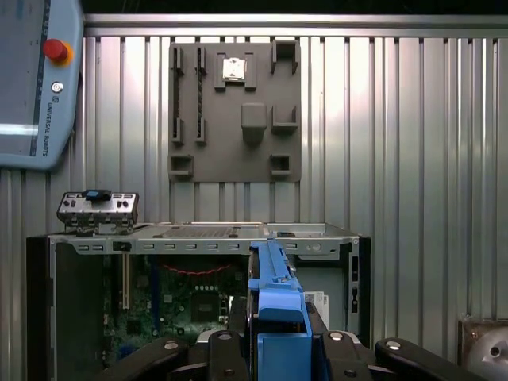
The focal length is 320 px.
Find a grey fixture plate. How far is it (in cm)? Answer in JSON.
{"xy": [234, 110], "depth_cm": 49.1}
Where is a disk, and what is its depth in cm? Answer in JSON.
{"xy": [273, 290], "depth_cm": 13.3}
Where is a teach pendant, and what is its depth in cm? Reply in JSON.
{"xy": [31, 80], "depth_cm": 46.6}
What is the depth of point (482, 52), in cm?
50.5
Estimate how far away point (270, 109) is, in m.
0.49
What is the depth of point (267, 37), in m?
0.50
